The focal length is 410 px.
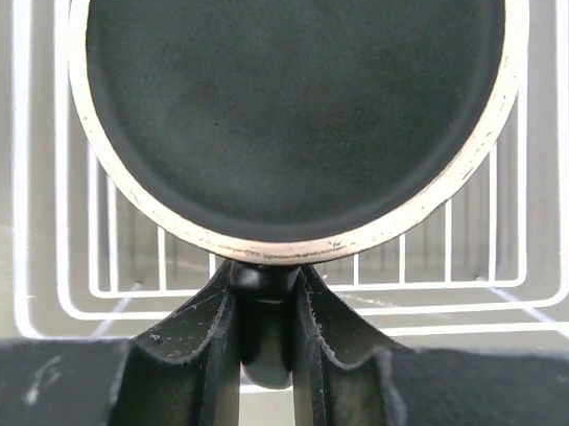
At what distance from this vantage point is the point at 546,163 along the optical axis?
0.960 feet

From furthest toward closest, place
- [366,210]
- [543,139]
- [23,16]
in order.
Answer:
[543,139]
[23,16]
[366,210]

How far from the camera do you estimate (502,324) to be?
0.292 metres

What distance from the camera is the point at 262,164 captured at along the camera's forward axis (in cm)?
9.1

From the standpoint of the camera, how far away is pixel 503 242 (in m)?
0.290

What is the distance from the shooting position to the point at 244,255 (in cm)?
9.1

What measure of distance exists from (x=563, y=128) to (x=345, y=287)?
0.195m

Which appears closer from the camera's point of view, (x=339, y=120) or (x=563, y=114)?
(x=339, y=120)

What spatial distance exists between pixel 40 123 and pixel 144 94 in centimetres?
22.3

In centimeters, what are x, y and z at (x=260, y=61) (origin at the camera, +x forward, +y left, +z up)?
(9.1, 0.5, 3.4)

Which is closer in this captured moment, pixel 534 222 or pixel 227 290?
pixel 227 290

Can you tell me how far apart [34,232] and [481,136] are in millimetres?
282

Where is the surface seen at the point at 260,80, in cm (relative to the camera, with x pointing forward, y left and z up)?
(9.1, 0.5, 3.0)

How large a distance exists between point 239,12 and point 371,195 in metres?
0.051

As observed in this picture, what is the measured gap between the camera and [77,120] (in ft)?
0.894

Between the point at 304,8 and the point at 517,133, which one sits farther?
the point at 517,133

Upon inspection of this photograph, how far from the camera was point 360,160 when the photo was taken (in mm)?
90

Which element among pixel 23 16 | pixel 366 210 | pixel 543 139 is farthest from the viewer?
pixel 543 139

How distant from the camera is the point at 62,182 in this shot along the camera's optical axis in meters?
0.273

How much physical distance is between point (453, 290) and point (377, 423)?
10.99 inches

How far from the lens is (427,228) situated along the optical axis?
0.285 metres

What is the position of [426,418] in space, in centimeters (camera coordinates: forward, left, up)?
(3.1, -1.1, -1.5)

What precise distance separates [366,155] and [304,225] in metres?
0.021
